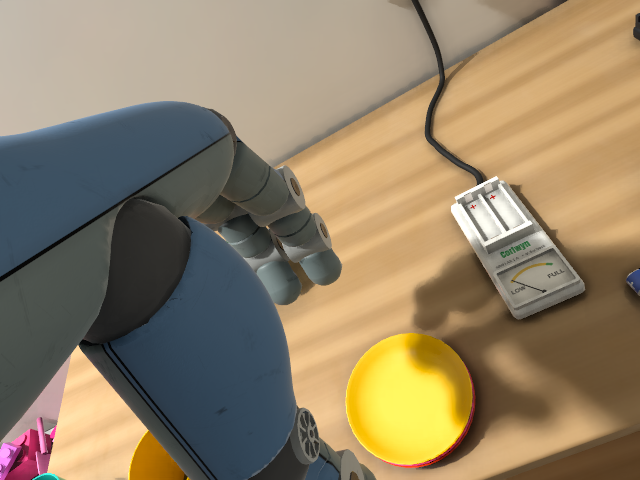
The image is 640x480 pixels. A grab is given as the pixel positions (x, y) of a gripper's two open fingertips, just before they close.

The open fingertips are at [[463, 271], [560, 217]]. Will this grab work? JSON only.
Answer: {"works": true}

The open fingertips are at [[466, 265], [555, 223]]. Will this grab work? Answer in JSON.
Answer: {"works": true}

